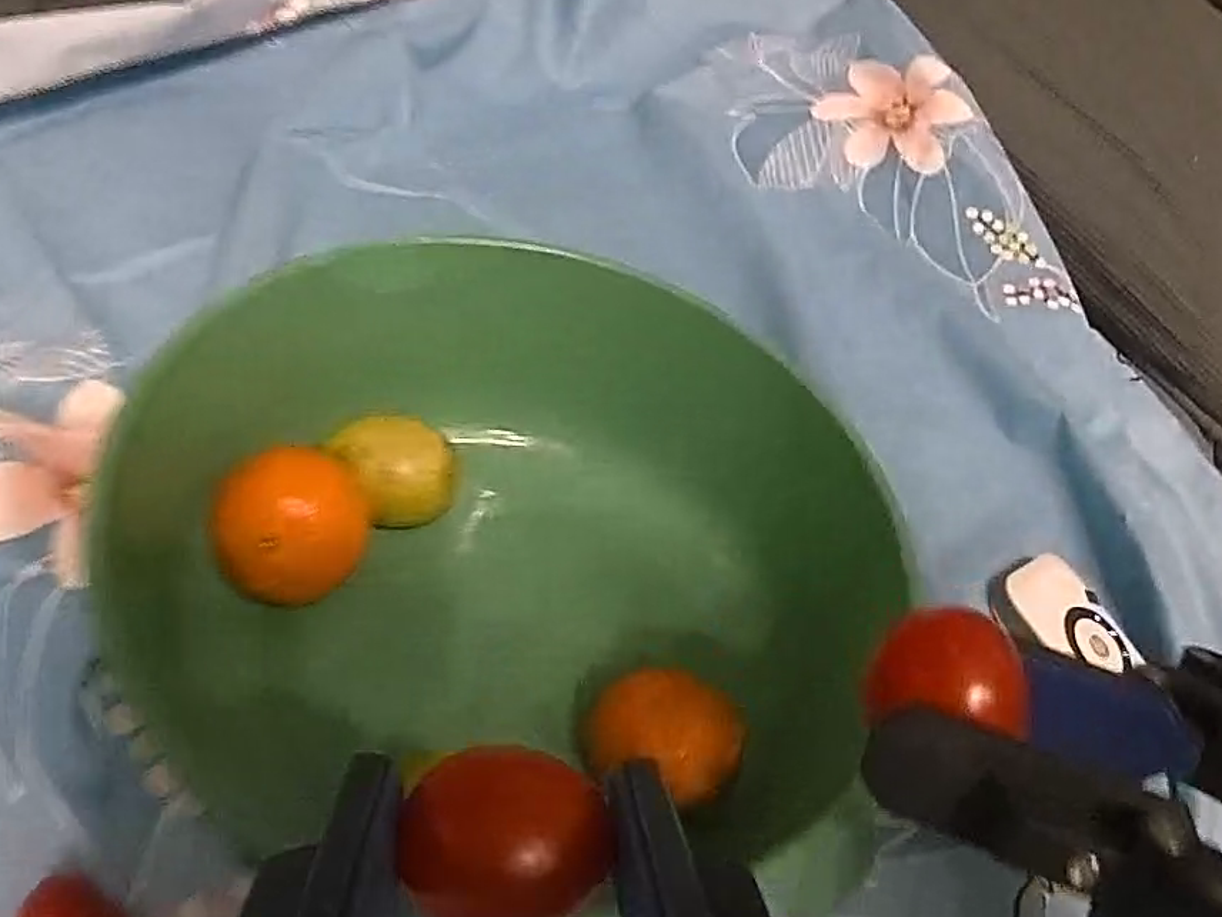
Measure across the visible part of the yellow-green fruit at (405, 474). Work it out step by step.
True size ≈ 3.9 cm
Endpoints: (368, 414), (433, 520)
Size in the image = √((433 − 368)² + (520 − 414)²) = 124 px
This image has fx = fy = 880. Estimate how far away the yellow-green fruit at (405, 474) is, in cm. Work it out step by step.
Depth = focal length × true size / size in the image = 880 × 3.9 / 124 = 27.7 cm
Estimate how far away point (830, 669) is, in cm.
23.1
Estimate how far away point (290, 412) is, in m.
0.259
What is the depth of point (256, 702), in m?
0.231
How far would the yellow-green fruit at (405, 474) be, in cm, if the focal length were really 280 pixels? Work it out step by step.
Depth = focal length × true size / size in the image = 280 × 3.9 / 124 = 8.8 cm
